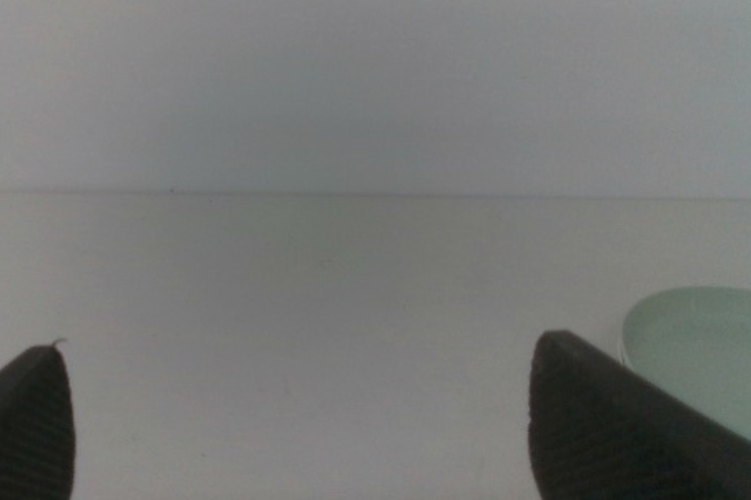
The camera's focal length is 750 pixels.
Along where the gripper points, the separation between its tips and the green bowl at (726, 375) is 10.2 in.
To bring the tool in line with the green bowl at (726, 375), nudge it right.
